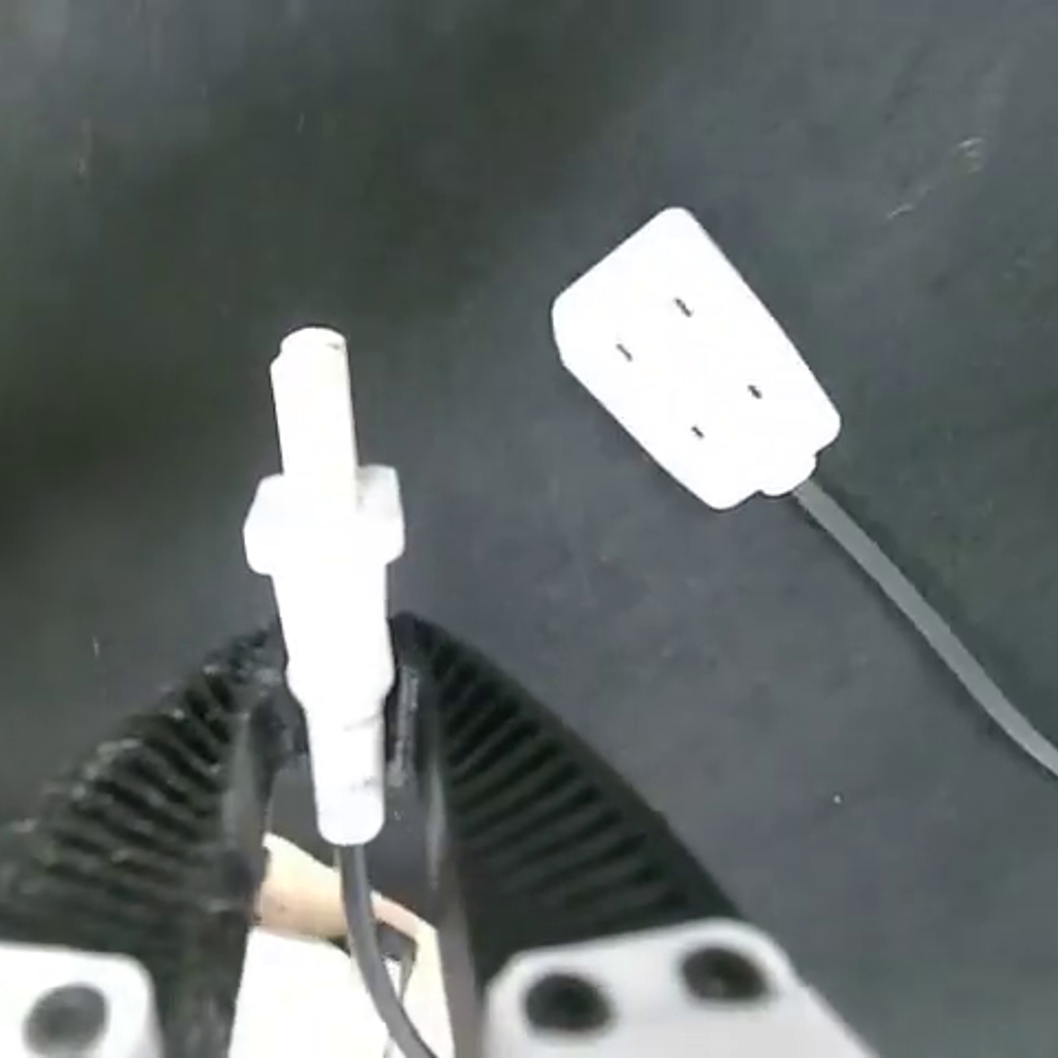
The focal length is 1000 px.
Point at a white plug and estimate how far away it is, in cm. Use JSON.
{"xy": [664, 331], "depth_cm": 17.1}
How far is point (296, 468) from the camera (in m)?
0.115
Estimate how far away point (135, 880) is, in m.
0.086
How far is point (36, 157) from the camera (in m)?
0.178
